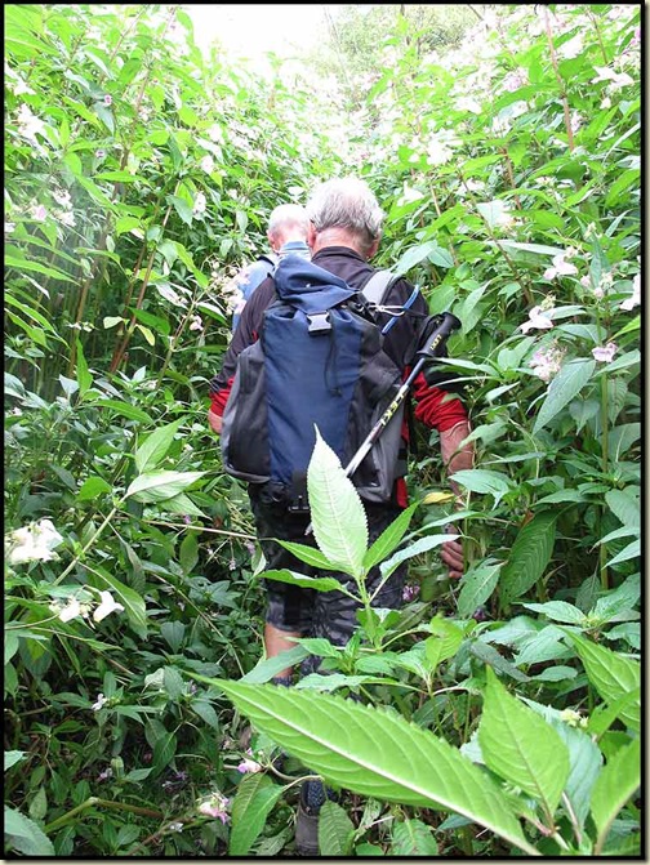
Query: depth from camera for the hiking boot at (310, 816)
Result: 6.9 ft
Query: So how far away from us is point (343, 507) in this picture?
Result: 4.3 ft
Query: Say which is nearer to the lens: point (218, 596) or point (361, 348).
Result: point (361, 348)
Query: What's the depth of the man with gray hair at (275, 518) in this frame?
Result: 7.7 ft
